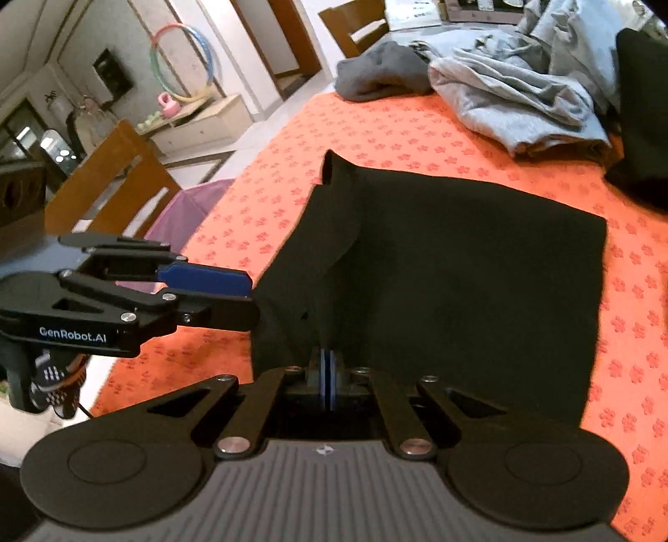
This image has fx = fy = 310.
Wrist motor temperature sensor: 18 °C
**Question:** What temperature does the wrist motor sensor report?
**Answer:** The wrist motor sensor reports 18 °C.

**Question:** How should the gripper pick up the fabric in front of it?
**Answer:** Pinch an edge and lift gently

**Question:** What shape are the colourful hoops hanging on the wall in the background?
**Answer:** Round

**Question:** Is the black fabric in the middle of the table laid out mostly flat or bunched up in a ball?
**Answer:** Mostly flat

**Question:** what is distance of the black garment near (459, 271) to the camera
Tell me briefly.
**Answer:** Estimated at 169 millimeters.

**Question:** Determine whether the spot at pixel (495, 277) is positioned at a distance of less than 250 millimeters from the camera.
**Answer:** Yes

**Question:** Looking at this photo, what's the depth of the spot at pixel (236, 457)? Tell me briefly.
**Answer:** Estimated at 50 millimeters.

